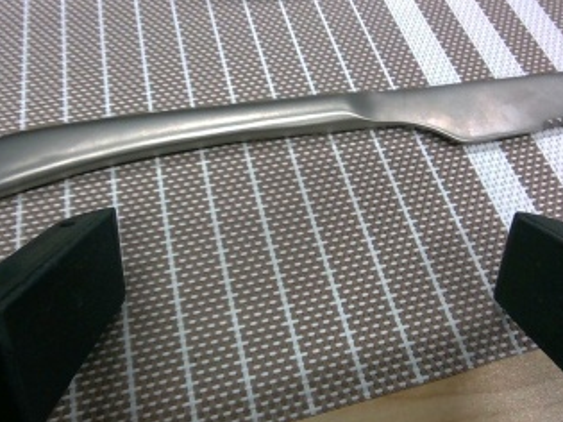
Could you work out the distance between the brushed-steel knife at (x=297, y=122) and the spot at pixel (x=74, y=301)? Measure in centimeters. 7.4 cm.
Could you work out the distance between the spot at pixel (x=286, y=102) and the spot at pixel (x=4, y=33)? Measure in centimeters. 10.1 cm.
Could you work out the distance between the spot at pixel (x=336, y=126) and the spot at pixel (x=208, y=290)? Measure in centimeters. 5.9 cm.
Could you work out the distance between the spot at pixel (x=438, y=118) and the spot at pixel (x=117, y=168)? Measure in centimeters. 9.4 cm.
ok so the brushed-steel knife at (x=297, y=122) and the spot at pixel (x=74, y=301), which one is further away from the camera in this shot The brushed-steel knife at (x=297, y=122).
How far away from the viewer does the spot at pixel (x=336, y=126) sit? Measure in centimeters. 11.4 cm.
